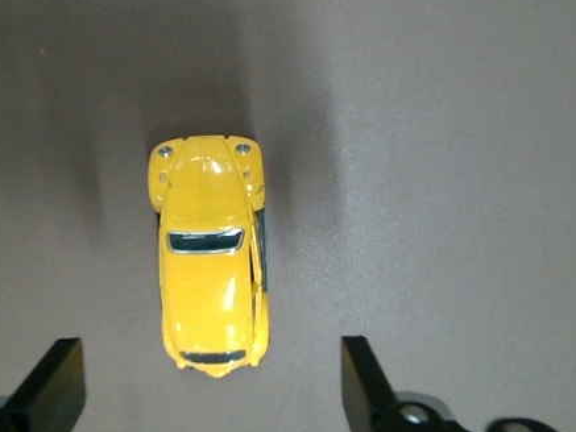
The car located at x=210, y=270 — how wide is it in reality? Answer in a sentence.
The breadth of the car located at x=210, y=270 is about 3.9 cm.
